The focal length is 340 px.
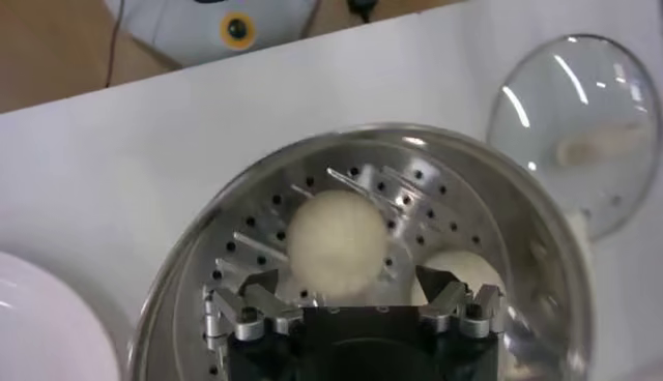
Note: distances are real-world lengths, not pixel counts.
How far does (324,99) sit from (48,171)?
302 mm

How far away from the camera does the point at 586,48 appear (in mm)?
474

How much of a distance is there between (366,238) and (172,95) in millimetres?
278

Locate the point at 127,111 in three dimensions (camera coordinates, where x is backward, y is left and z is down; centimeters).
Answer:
(-36.1, 22.0, -8.8)

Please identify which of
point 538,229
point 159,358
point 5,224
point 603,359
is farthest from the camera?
point 603,359

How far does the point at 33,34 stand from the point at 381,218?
1265 millimetres

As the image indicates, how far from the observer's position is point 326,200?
23.5cm

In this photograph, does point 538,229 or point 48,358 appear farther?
point 48,358

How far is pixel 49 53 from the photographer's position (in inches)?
39.38

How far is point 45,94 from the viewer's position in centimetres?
101.3

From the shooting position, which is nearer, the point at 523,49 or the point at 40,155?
the point at 40,155

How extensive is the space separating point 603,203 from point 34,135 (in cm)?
71.8

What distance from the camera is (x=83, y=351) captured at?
0.36 metres

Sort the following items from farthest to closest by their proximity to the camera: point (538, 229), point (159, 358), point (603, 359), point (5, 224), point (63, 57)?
1. point (63, 57)
2. point (603, 359)
3. point (5, 224)
4. point (538, 229)
5. point (159, 358)

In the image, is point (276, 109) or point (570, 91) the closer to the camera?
point (276, 109)

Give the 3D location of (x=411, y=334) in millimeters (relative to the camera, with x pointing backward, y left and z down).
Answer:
(-152, -34, 62)

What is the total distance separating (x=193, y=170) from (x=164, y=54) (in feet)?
2.08

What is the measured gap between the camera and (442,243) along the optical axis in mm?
276

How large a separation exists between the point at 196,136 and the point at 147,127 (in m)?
0.05

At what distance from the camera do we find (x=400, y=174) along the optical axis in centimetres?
26.5

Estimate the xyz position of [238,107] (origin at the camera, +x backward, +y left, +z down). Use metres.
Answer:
(-0.385, 0.108, -0.098)

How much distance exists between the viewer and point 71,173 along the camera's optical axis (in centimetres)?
35.7

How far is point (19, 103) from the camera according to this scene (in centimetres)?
100.2
